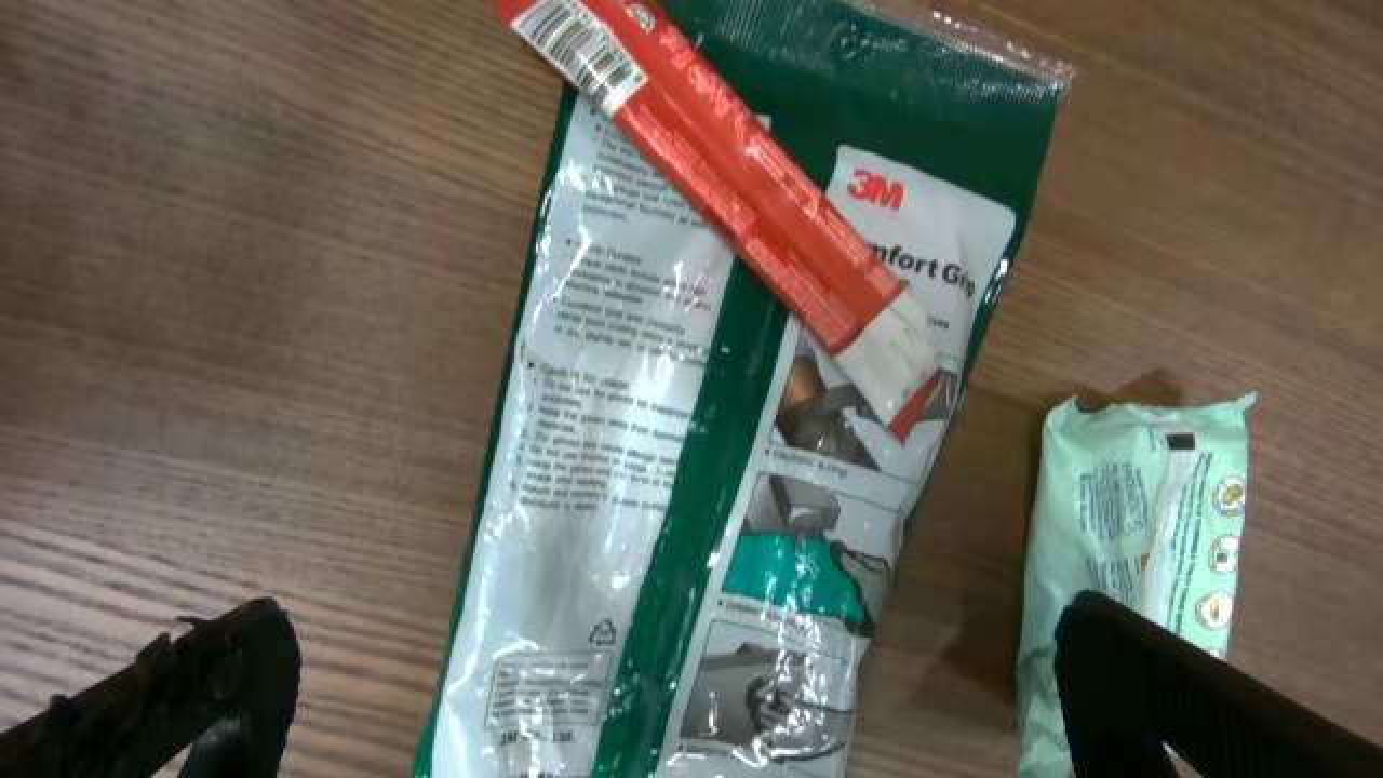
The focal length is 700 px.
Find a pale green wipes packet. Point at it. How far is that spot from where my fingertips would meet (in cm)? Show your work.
Where the fingertips would meet: pixel (686, 637), depth ≈ 9.5 cm
Pale green wipes packet: pixel (1146, 465), depth ≈ 20.6 cm
Ahead = object depth - fingertip depth = 20.6 - 9.5 = 11.1 cm
Right of the fingertips ≈ 13.5 cm
Down from the fingertips ≈ -1.1 cm
Total distance = √(ahead² + right² + down²) = √(11.1² + 13.5² + (-1.1)²) = 17.5 cm
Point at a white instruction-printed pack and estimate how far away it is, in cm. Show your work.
Pixel: (703, 485)
Edge pixels: (511, 360), (935, 454)
Span in the image = √((935 - 511)² + (454 - 360)²) = 434 px
Actual span ≈ 12.4 cm
Depth = focal length × actual span / span in the image = 700 × 12.4 / 434 = 20.0 cm
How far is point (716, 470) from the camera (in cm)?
19.9
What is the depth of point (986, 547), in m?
0.232
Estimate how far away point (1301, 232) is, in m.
0.237
